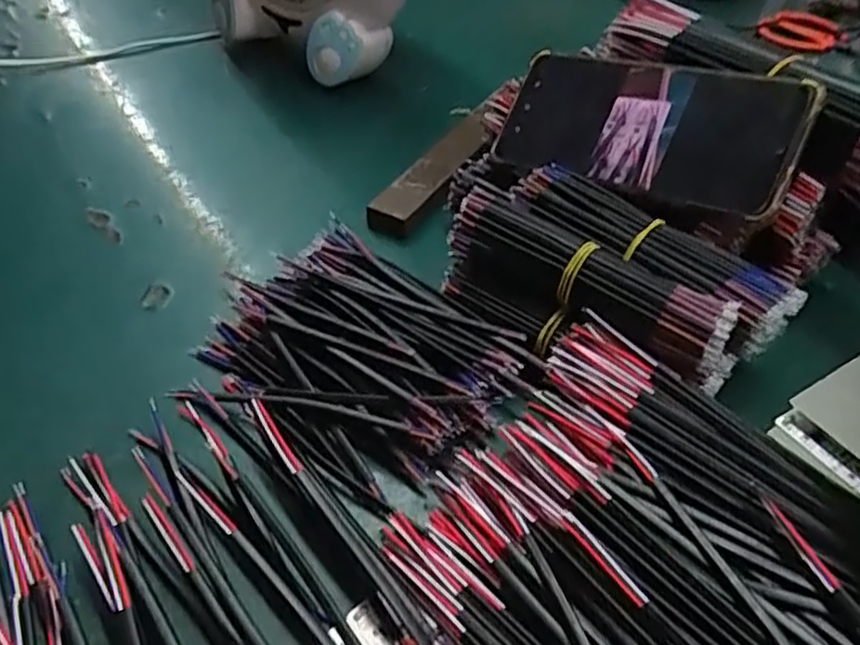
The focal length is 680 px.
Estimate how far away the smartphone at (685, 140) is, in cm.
36.8
